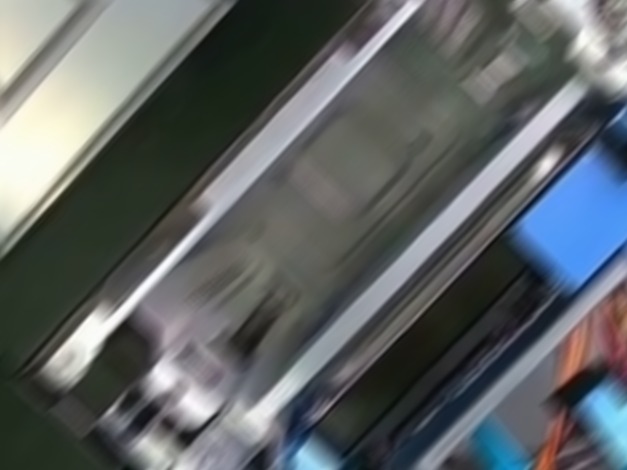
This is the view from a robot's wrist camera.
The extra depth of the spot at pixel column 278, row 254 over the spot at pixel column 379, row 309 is 15.2cm.
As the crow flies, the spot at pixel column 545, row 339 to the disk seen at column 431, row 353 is 2.8cm.
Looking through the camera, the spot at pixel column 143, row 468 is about 19.5cm away.
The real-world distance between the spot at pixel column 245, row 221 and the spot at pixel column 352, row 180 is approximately 4.7cm.
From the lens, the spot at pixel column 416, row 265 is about 19.9cm away.
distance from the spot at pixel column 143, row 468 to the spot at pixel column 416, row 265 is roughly 7.6cm
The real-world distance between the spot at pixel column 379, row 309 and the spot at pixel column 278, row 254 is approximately 15.5cm.
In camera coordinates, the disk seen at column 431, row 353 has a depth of 20.1cm.
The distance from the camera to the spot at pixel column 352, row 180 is 35.2cm.
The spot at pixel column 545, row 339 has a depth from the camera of 20.4cm.
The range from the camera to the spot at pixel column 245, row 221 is 35.5cm.
